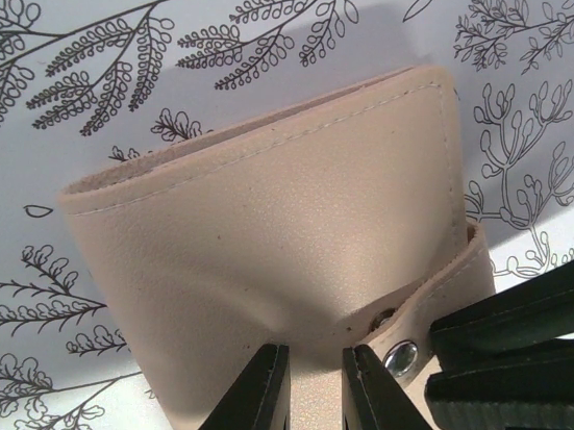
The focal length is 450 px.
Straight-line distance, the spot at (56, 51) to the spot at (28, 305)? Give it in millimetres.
47 mm
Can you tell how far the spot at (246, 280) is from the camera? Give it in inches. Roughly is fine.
3 in
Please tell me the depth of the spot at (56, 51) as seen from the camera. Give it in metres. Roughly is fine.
0.08 m
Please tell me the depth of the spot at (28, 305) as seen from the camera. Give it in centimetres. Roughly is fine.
9 cm
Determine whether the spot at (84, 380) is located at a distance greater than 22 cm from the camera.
no
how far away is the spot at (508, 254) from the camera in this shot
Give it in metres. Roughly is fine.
0.13 m
